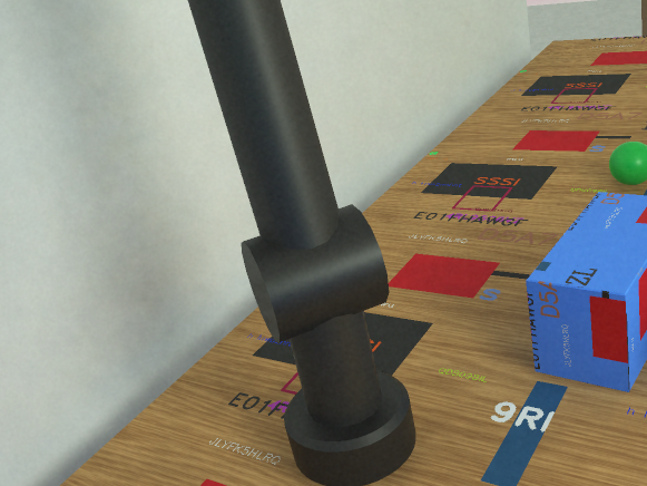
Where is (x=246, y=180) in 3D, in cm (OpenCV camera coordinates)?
(-4.0, -3.3, 41.0)

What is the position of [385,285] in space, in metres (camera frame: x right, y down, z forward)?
(0.033, 0.023, 0.420)

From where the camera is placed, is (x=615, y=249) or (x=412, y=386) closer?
(x=615, y=249)

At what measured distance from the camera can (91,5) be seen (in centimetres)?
55.2

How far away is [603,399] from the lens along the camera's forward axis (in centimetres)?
48.2

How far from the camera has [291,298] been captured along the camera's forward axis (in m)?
0.403

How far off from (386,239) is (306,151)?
0.341 metres

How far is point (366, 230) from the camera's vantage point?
41.5cm

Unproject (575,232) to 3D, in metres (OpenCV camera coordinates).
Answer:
(0.168, -0.007, 0.527)

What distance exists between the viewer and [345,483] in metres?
0.452

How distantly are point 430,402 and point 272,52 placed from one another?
251 millimetres

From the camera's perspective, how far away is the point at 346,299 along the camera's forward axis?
1.360 feet

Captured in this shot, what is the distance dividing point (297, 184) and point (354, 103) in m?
0.459

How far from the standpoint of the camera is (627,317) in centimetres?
46.0

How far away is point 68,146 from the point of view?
546 millimetres

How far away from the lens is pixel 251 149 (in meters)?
0.398

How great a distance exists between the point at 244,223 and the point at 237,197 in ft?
0.083

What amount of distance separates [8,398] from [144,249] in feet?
0.492

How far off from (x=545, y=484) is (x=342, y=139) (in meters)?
0.475
